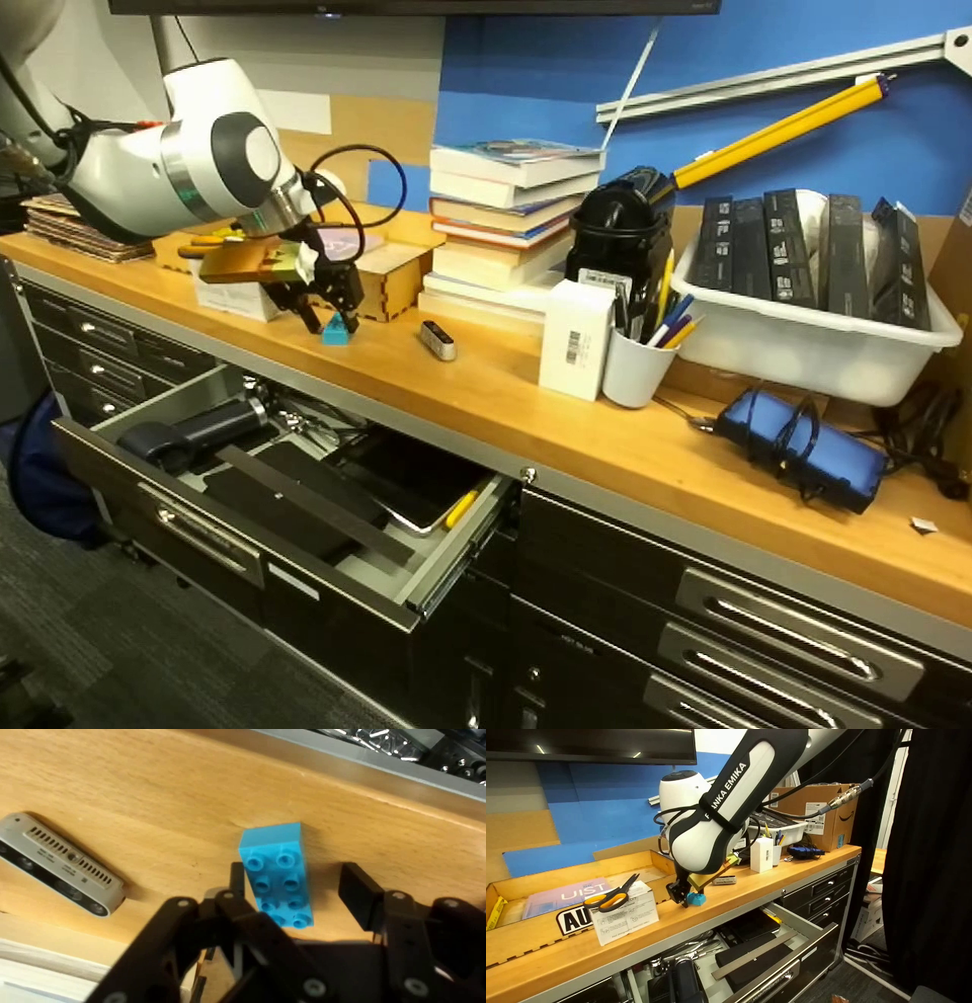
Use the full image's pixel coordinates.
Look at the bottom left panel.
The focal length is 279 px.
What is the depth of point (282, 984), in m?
0.071
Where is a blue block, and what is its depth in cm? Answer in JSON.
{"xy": [277, 875], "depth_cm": 15.5}
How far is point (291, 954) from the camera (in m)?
0.078
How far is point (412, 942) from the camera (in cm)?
8.6
